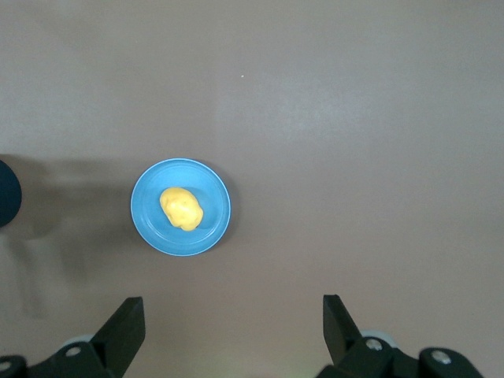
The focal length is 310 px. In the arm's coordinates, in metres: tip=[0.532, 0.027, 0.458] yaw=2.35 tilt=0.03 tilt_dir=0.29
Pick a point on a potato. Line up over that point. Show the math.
Potato: at (181, 207)
Going straight down, the gripper lands at: (250, 186)
Error right in the image ≈ -0.127 m
Error up in the image ≈ -0.030 m
Image right, in the arm's axes = (cos(yaw), sin(yaw)) = (cos(2.35), sin(2.35)) = (-0.703, 0.711)
Image up, in the arm's axes = (-sin(yaw), cos(yaw)) = (-0.711, -0.703)
Move = error right × image right + error up × image up = -0.127 × (-0.703, 0.711) + (-0.030) × (-0.711, -0.703) = (0.111, -0.069) m
Target = tip + move = (0.532, 0.027) + (0.111, -0.069) = (0.643, -0.042) m
Length of the move = √(0.111² + (-0.069)²) = 0.131 m
Already lined up (within 0.02 m)? 0.131 ≥ 0.02, so no
